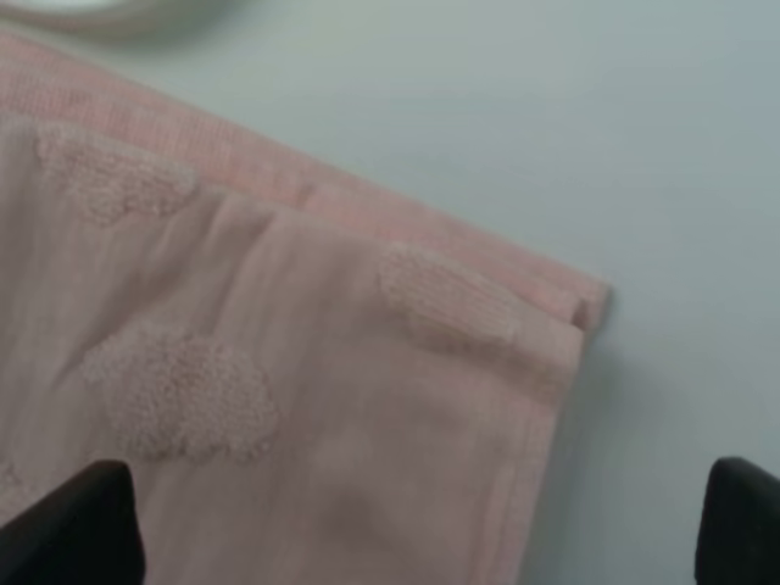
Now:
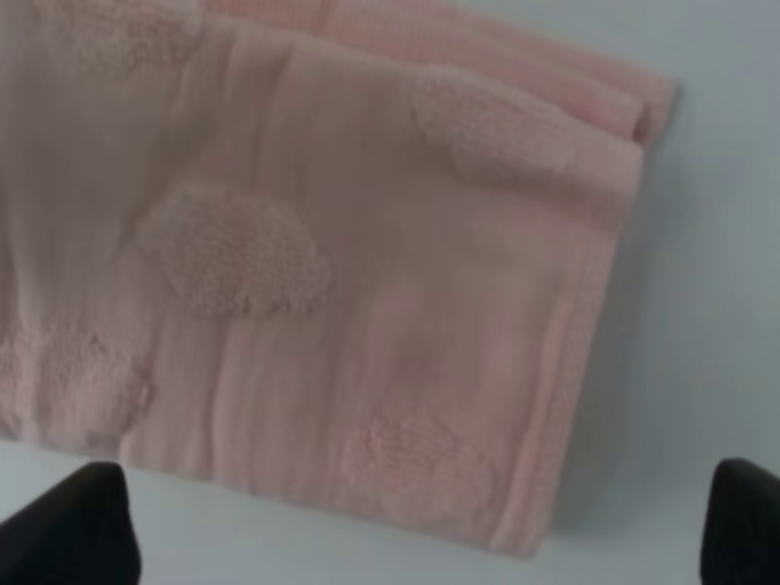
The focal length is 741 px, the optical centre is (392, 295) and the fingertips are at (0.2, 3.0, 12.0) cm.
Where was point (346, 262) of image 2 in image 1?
[295, 410]
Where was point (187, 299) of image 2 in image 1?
[120, 434]
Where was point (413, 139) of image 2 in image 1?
[375, 301]
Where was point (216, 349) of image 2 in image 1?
[142, 490]
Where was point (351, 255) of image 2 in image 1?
[301, 403]
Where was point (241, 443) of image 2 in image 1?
out of view
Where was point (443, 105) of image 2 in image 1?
[405, 274]
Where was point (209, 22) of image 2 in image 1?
[201, 186]
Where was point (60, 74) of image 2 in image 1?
[46, 213]
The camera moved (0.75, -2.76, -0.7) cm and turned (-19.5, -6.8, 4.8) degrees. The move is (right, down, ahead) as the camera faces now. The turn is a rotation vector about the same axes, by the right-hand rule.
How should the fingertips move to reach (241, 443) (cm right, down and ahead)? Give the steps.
Same point in image 1: out of view, so can't triangulate
Depth by eye ≈ 19.4 cm
Right of the camera = (x − centre x) × depth ÷ focal length = (241 − 392) × 19.4 ÷ 741 = -4.0 cm
Down from the camera = (y − centre y) × depth ÷ focal length = (443 − 295) × 19.4 ÷ 741 = 3.9 cm
From the fingertips = (right, down, depth) − fingertips = (-4.0, 3.9, 19.4) − (0.2, 3.0, 12.0) = (-4.2, 0.9, 7.4) cm
If I closed now, would that point be between the fingertips? no
